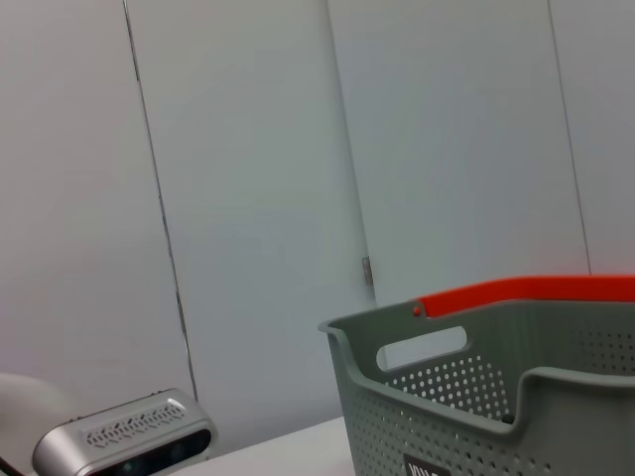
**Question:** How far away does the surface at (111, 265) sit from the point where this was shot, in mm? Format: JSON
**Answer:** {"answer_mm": 867}

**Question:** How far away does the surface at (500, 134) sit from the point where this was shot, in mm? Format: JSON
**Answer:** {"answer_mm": 681}

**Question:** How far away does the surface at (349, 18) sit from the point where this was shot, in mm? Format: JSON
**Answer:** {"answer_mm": 923}

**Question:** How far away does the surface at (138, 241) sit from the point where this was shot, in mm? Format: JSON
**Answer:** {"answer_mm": 879}

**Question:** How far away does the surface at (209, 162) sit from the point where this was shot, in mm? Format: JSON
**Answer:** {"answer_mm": 912}

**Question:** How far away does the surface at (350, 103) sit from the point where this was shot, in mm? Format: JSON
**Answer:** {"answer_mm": 944}

